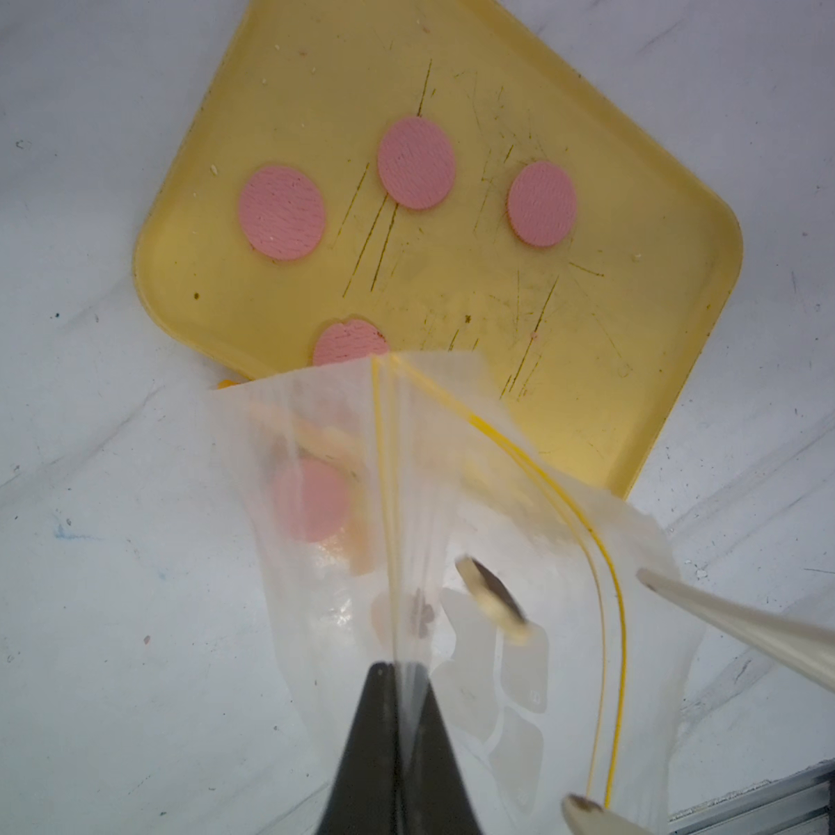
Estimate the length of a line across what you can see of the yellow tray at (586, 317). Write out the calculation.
True size ≈ 31.2 cm
Edge pixels: (200, 107), (702, 347)
Size in the image = √((702 - 200)² + (347 - 107)²) = 556 px
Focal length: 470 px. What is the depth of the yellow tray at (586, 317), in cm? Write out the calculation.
Depth = focal length · true size / size in the image = 470 · 31.2 / 556 = 26.4 cm
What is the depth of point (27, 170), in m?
0.210
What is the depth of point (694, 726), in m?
0.356
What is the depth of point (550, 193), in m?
0.263
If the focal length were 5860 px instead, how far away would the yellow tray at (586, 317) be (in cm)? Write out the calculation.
Depth = focal length · true size / size in the image = 5860 · 31.2 / 556 = 328.8 cm
